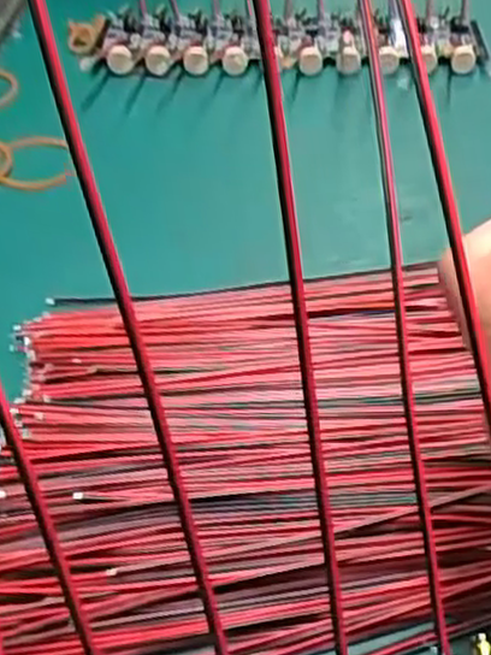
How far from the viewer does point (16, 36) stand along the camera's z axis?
16.19 inches

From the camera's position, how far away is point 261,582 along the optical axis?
199 mm

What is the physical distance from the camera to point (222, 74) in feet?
1.255

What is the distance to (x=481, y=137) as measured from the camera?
0.695 metres

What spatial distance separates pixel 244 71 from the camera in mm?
381

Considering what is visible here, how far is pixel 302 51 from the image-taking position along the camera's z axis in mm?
382

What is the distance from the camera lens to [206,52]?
1.253 feet
